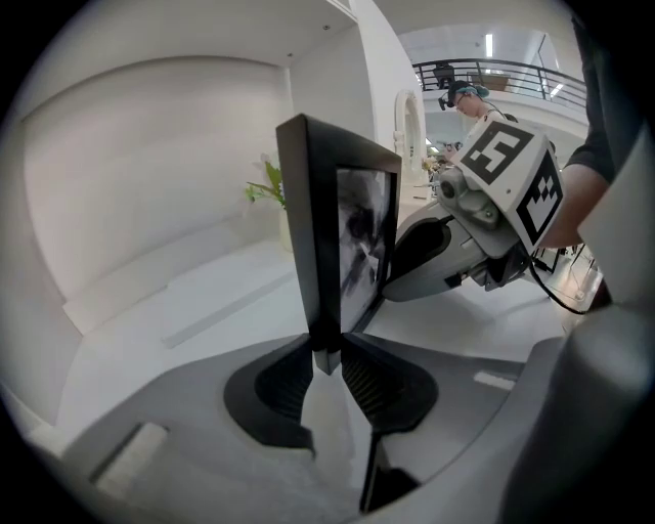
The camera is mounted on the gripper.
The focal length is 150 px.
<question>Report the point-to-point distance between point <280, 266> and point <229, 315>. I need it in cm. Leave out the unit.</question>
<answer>10.9</answer>
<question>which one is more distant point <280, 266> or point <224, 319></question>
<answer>point <280, 266></answer>
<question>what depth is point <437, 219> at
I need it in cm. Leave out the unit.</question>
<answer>13.9</answer>
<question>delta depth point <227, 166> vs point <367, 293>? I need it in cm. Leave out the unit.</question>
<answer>14.8</answer>
